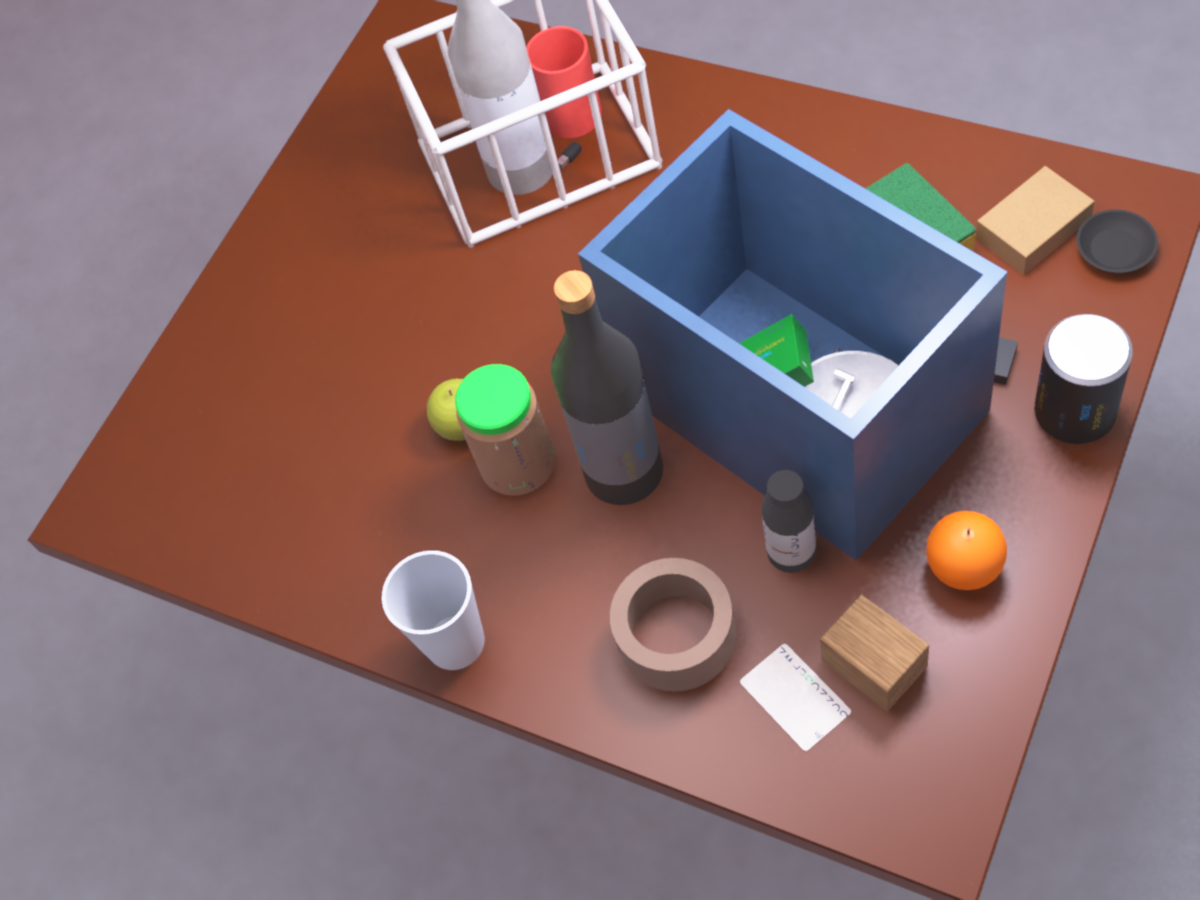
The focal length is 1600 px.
Input: Estimate, in the real 3D scene, the distance from the cup near (431,604) to the bowl near (1117,241). Answer in centimetres.
Output: 75
Input: From where this photo was taken, how far away is the bottle near (604,399), in centimetres?
Output: 134
Input: how far away is the bowl near (1117,241) from the camera in this shot
Answer in centimetres.
Output: 156
Input: depth from camera for the cup near (431,604)
Answer in centimetres.
Output: 144
